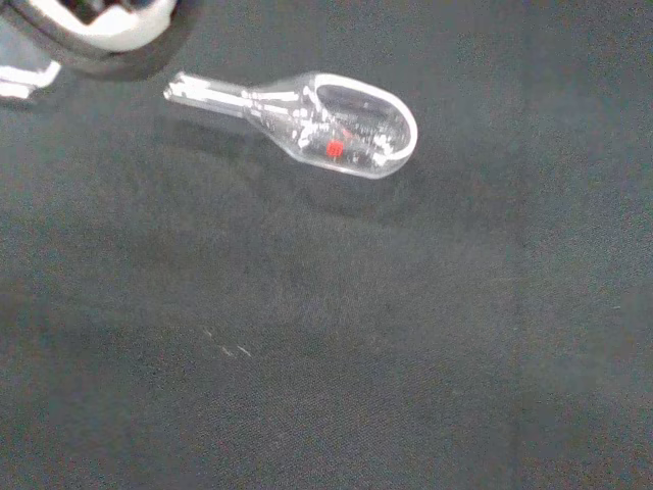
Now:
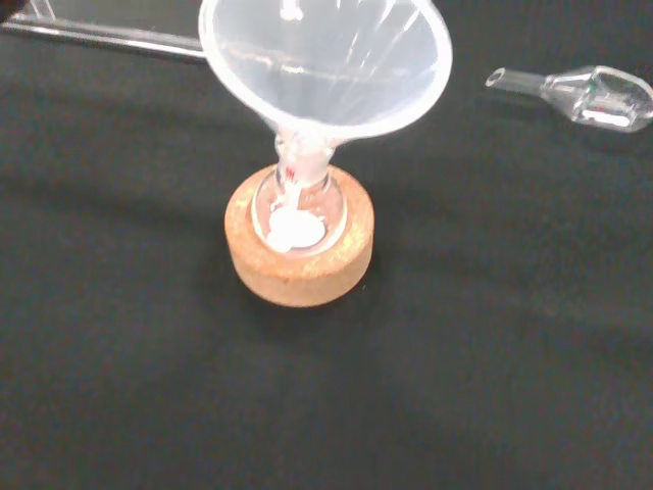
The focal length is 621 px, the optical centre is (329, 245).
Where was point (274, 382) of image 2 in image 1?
out of view
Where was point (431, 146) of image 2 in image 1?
[54, 198]
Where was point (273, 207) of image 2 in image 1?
out of view
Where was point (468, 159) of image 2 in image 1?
[112, 222]
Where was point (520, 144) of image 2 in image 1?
[205, 196]
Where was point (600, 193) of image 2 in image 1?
[310, 281]
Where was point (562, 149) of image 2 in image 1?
[269, 205]
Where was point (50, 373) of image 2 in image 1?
out of view
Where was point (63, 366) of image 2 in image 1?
out of view
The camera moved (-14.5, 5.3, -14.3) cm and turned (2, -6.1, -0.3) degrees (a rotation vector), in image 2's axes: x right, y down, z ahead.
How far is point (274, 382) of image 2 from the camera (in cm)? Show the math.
Match in image 1: out of view, so can't triangulate
Depth by eye ≈ 30.9 cm
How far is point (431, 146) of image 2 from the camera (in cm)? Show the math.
Match in image 1: (54, 198)
Lens distortion: small
Without the rotation = (54, 198) rotated by (-2, 6.1, 0.3) degrees = (130, 220)
Disparity in x = 130 - 431 = -301 px
Pixels from centre = 130 - 329 = -199 px
Depth = (focal length * move right - pixels from centre * move ahead) / disparity = (621 * (-14.5) - (-199) * (-14.3)) / (-301) = (-9004.5 - 2845.7) / (-301) = -11850.2 / (-301) = 39.4 cm
